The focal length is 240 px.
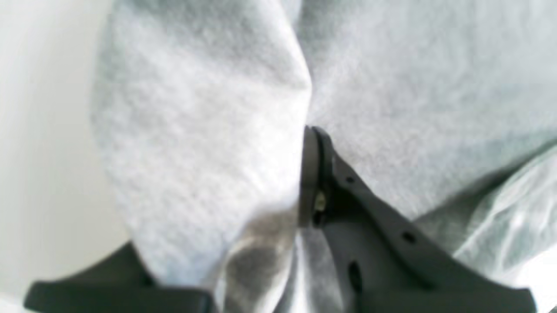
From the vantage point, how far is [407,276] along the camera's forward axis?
7.2 centimetres

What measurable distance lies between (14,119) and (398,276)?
0.558ft

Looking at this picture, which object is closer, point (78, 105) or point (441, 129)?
point (78, 105)

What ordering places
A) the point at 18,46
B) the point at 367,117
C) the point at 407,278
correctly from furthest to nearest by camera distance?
the point at 367,117, the point at 18,46, the point at 407,278

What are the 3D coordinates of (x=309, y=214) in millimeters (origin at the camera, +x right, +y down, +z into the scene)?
(15, 30, 130)

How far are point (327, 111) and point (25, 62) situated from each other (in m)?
0.16

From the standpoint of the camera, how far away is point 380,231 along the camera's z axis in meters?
0.09

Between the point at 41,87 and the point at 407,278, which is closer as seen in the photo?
the point at 407,278

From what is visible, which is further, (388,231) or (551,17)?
(551,17)

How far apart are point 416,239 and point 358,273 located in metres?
0.03

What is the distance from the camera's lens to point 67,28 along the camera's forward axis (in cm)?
10.1

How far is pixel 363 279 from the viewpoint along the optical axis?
9.6 centimetres

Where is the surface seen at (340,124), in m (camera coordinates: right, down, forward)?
(0.040, -0.024, 0.167)

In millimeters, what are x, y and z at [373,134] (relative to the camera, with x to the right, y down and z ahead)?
(65, -18, 170)

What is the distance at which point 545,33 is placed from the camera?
136mm

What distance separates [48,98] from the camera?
0.342 ft

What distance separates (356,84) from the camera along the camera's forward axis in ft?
0.54

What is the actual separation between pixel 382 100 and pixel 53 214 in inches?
7.99

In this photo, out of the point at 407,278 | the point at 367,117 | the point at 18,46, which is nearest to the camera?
the point at 407,278

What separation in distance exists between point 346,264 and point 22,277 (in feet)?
0.53

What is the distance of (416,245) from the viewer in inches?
3.12

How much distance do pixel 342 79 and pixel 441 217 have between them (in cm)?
13.3

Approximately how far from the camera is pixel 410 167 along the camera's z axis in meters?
0.18
